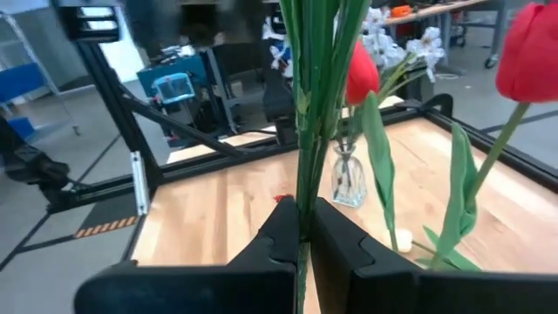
(1) Distance of pixel (360, 185) from the lens? (in cm)
Solution: Approximately 52.0 centimetres.
(2) Distance of pixel (3, 92) from the lens? (in cm)
Solution: Approximately 325.2 centimetres.
(3) Distance of pixel (100, 51) from the lens? (in cm)
Solution: Approximately 57.7 centimetres.
(4) Distance of pixel (438, 19) from the lens? (in cm)
Solution: Approximately 342.4 centimetres.
(5) Distance of pixel (385, 213) from the lens? (in cm)
Solution: Approximately 21.1 centimetres.
(6) Distance of pixel (348, 90) from the lens? (in cm)
Solution: Approximately 20.1 centimetres.
(7) Pixel (180, 126): more than 40 centimetres from the lens or not?
Solution: Yes
